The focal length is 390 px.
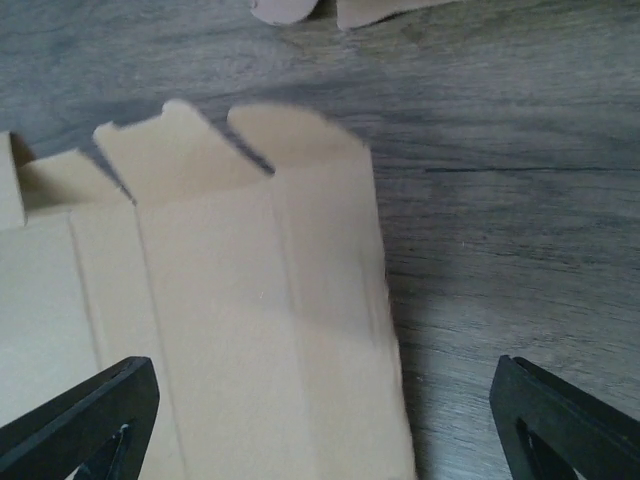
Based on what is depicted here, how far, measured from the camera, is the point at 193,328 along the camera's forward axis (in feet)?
0.79

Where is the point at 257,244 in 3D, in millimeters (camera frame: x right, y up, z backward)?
(-35, -3, -229)

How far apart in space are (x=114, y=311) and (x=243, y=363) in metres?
0.11

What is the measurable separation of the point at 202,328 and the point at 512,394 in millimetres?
192

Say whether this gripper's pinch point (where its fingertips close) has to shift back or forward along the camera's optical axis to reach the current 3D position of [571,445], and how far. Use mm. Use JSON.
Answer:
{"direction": "back", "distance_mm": 30}

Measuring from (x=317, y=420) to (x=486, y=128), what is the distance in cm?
16.9

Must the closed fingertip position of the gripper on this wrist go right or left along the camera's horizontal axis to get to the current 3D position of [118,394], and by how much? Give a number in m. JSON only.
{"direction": "left", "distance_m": 0.041}

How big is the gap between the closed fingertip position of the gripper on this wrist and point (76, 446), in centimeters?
5.2

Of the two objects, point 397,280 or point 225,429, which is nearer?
point 397,280

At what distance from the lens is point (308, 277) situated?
213mm

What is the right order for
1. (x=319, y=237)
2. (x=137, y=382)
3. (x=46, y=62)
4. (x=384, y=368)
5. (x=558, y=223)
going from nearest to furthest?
(x=137, y=382) → (x=558, y=223) → (x=384, y=368) → (x=319, y=237) → (x=46, y=62)

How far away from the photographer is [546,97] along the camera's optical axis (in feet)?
0.58

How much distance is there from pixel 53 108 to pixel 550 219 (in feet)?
1.33

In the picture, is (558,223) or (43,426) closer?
(43,426)

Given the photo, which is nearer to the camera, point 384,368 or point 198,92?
point 384,368

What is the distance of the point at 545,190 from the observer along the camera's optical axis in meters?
0.17

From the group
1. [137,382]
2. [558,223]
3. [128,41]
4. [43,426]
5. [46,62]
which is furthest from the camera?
[46,62]

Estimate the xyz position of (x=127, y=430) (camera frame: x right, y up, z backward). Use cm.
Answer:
(-4.1, -4.1, -8.2)

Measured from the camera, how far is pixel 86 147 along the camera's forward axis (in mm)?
322

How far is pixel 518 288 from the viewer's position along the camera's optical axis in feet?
0.56

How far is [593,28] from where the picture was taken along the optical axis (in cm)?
17.3

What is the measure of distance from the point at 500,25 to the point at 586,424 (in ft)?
0.63

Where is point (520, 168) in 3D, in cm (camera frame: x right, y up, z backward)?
(9.3, 3.3, -17.7)

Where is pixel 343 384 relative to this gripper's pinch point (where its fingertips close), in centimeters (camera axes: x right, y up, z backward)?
(1.1, -3.9, -10.2)

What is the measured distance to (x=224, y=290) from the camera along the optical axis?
0.770 feet

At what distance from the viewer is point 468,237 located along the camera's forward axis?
0.18 metres

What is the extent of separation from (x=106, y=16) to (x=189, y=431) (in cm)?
34.6
